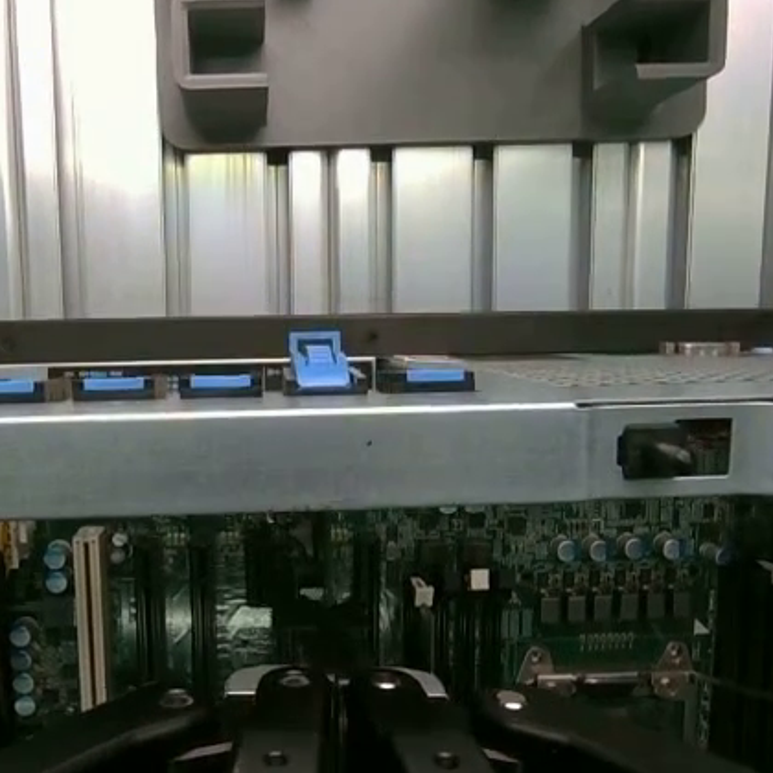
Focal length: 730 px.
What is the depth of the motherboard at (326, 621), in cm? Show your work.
Real size ≈ 27.4 cm
Edges: (8, 621), (713, 621)
Size in the image = 713 − 8 = 705 px
Distance = focal length × real size / size in the image = 730 × 27.4 / 705 = 28.4 cm
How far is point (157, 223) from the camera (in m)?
0.28
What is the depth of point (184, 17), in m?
0.23
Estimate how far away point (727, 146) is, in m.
0.28
